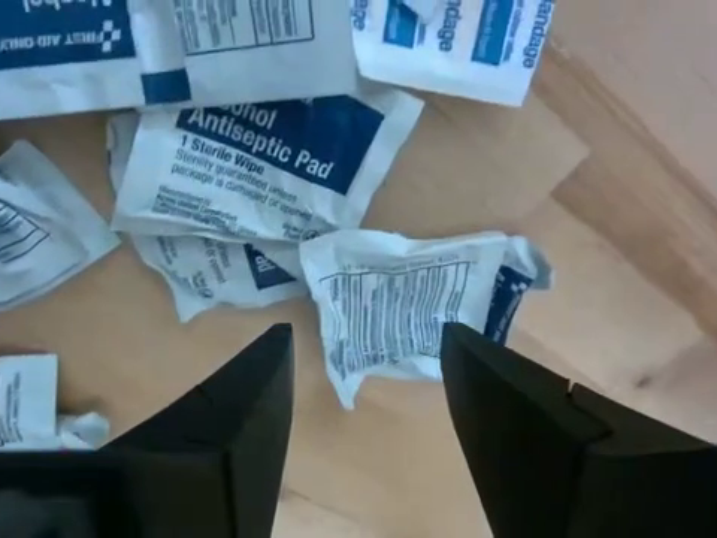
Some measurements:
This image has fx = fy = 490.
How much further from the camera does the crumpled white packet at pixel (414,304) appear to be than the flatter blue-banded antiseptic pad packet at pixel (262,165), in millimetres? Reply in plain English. The camera's distance to the crumpled white packet at pixel (414,304) is greater than its distance to the flatter blue-banded antiseptic pad packet at pixel (262,165) by 20 mm.
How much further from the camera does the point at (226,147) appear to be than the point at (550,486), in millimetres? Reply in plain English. The camera's distance to the point at (226,147) is greater than its distance to the point at (550,486) by 32 mm.
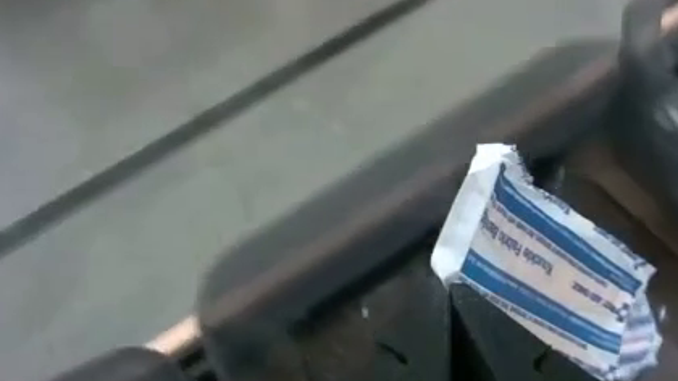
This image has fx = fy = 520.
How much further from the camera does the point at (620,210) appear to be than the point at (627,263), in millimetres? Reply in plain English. The camera's distance to the point at (620,210) is greater than its distance to the point at (627,263) by 93 mm.
